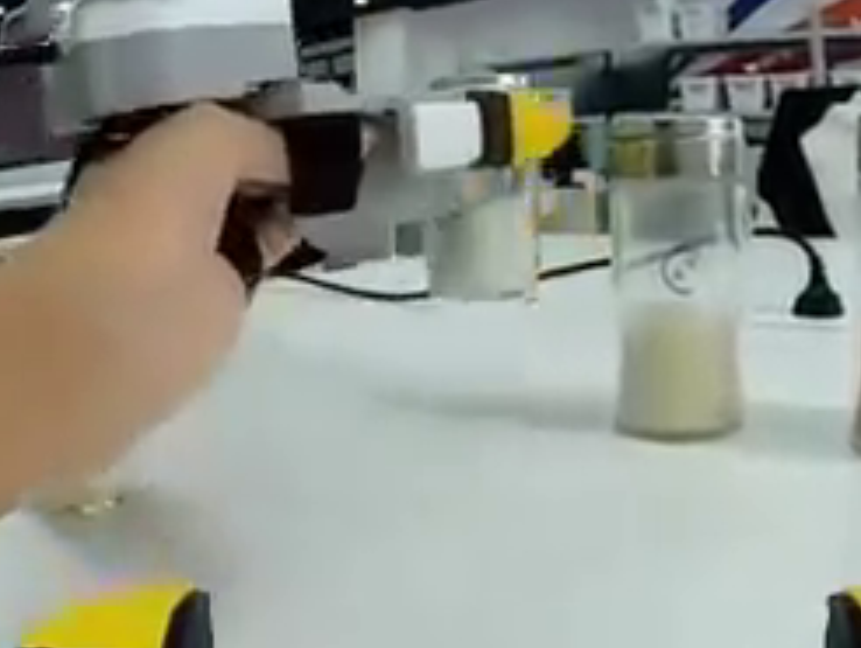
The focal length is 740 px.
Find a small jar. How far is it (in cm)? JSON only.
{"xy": [677, 162], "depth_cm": 25.8}
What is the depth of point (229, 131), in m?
0.174
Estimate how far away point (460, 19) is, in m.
5.613
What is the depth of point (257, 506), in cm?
22.6
